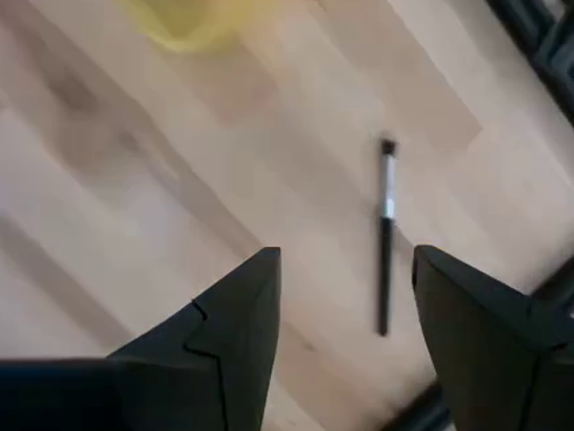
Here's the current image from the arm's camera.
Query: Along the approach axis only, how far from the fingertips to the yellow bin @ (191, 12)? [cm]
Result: The forward offset of the yellow bin @ (191, 12) from the gripper's fingertips along the tool axis is 18.9 cm.
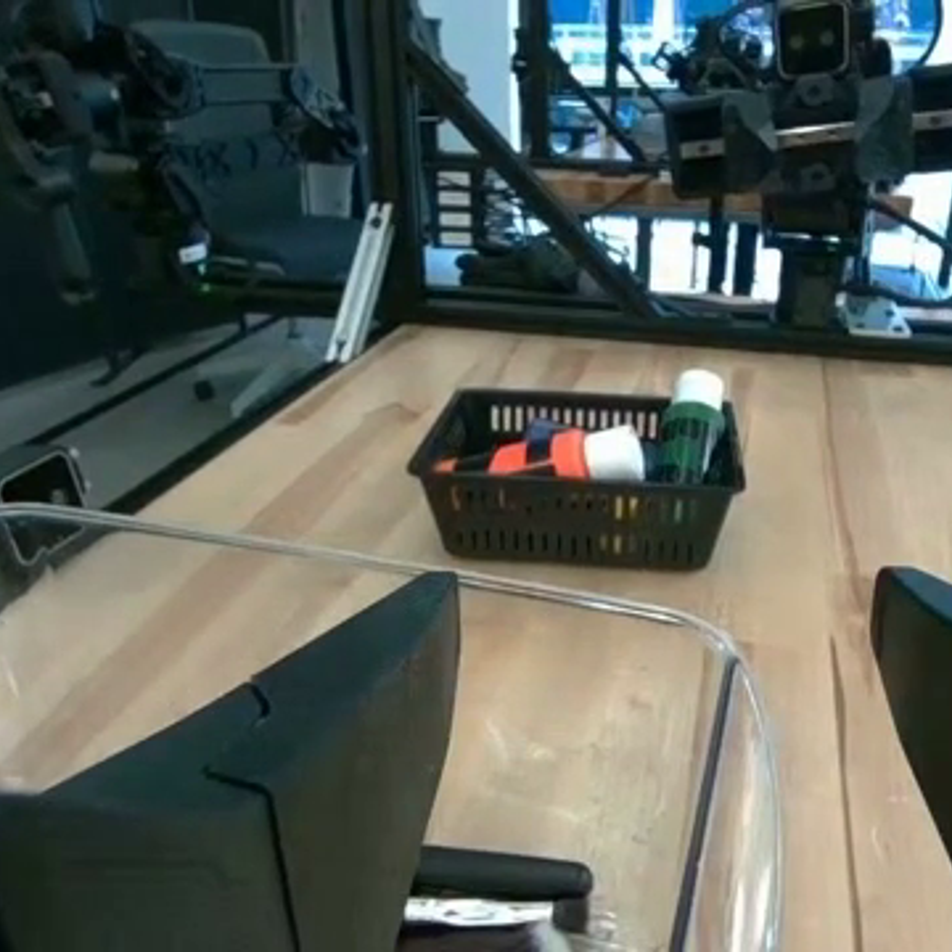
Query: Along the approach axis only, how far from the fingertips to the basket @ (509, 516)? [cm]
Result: The forward offset of the basket @ (509, 516) from the gripper's fingertips along the tool axis is 27.9 cm.
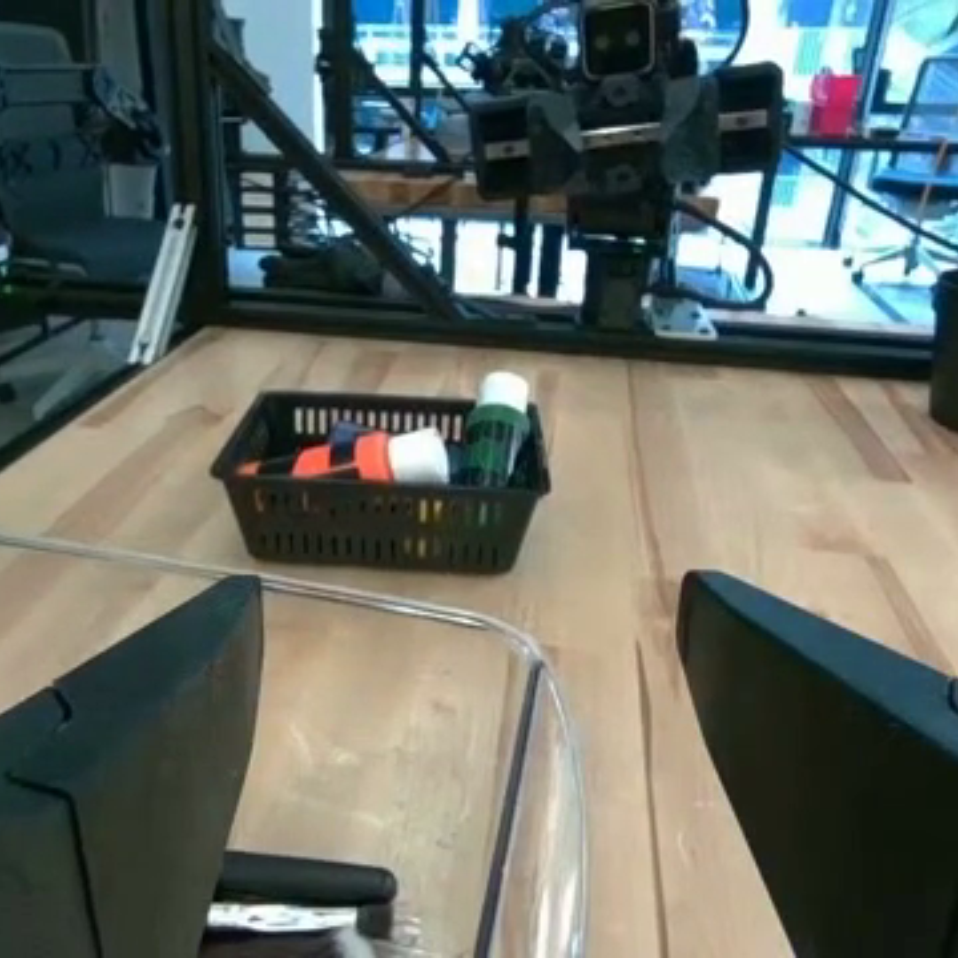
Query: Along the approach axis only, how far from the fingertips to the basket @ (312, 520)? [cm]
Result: The forward offset of the basket @ (312, 520) from the gripper's fingertips along the tool axis is 27.9 cm.
